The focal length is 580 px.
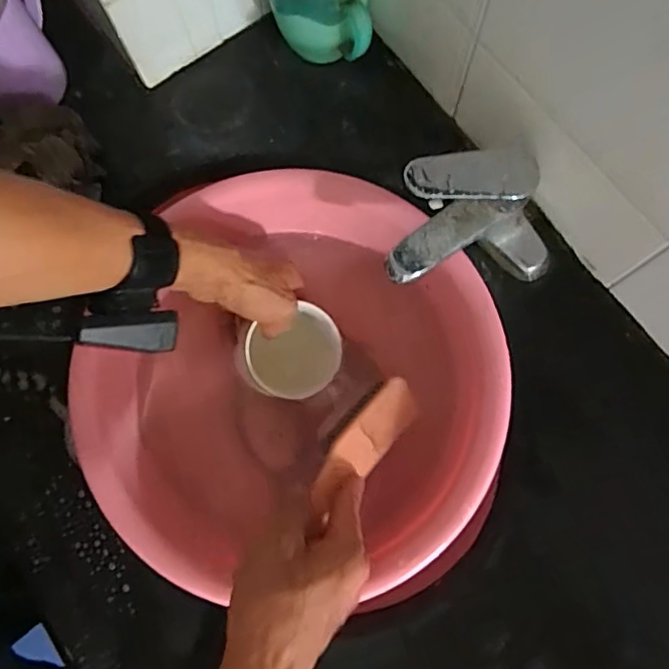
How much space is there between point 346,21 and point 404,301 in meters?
0.252

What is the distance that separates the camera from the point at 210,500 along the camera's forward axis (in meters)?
0.536

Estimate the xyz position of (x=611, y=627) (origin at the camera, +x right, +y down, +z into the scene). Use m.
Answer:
(0.220, 0.233, 0.463)

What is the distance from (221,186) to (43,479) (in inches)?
10.94

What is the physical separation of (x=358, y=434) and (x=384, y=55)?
1.103ft

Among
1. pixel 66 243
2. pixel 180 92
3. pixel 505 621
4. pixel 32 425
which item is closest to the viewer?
pixel 66 243

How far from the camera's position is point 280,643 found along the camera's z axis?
31.4cm

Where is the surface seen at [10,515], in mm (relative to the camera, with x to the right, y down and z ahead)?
(-251, 140, 451)

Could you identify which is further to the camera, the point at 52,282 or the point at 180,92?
the point at 180,92

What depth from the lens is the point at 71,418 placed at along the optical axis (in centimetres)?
45.6

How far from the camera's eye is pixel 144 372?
538 mm

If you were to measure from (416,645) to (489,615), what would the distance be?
0.058m

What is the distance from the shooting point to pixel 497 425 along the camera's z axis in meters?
0.454

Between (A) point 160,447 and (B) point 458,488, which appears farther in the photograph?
(A) point 160,447

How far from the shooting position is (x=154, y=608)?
432 mm

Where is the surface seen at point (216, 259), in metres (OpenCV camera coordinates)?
(-0.086, -0.054, 0.419)

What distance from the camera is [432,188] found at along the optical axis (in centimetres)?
40.5

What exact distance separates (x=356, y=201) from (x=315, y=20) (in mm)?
147

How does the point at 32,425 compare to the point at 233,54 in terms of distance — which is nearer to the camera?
the point at 32,425

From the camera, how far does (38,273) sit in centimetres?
31.9

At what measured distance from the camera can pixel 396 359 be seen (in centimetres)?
58.3

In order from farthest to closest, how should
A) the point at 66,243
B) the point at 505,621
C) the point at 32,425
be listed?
the point at 32,425
the point at 505,621
the point at 66,243

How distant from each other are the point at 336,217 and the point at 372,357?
0.486 ft
